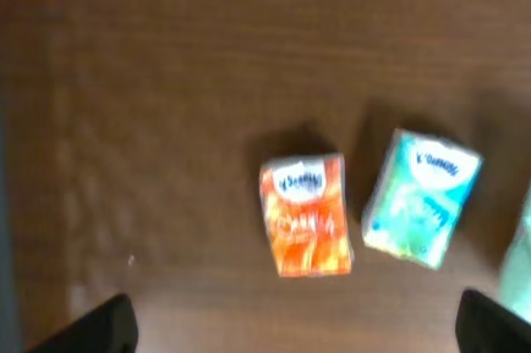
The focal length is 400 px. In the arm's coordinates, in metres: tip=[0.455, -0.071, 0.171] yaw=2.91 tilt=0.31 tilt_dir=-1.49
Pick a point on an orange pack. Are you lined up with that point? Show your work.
Orange pack: pixel (302, 180)
Spot straight below the gripper: (323, 187)
Error right in the picture ≈ -0.013 m
Error up in the picture ≈ 0.004 m
Picture right, in the arm's axes = (cos(yaw), sin(yaw)) = (cos(2.91), sin(2.91)) = (-0.973, 0.230)
Picture up, in the arm's axes = (-sin(yaw), cos(yaw)) = (-0.230, -0.973)
Move = error right × picture right + error up × picture up = -0.013 × (-0.973, 0.230) + 0.004 × (-0.230, -0.973) = (0.012, -0.007) m
New position = tip + move = (0.455, -0.071) + (0.012, -0.007) = (0.467, -0.078) m
Distance to move = √(0.012² + (-0.007)²) = 0.014 m
Lined up (within 0.02 m)? 0.014 < 0.02, so yes
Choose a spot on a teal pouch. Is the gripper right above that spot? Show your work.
Teal pouch: pixel (430, 167)
Spot straight below the gripper: (323, 187)
Error right in the picture ≈ 0.064 m
Error up in the picture ≈ 0.014 m
Picture right, in the arm's axes = (cos(yaw), sin(yaw)) = (cos(2.91), sin(2.91)) = (-0.973, 0.230)
Picture up, in the arm's axes = (-sin(yaw), cos(yaw)) = (-0.230, -0.973)
Move = error right × picture right + error up × picture up = 0.064 × (-0.973, 0.230) + 0.014 × (-0.230, -0.973) = (-0.065, 0.001) m
New position = tip + move = (0.455, -0.071) + (-0.065, 0.001) = (0.390, -0.070) m
Distance to move = √((-0.065)² + 0.001²) = 0.065 m
Lined up (within 0.02 m)? 0.065 ≥ 0.02, so no
